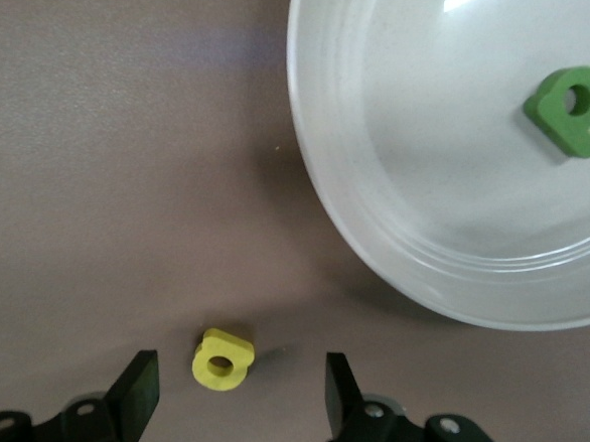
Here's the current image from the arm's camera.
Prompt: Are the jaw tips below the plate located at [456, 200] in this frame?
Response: yes

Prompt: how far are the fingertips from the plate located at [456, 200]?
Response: around 11.2 centimeters

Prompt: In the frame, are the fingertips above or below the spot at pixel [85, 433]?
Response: above

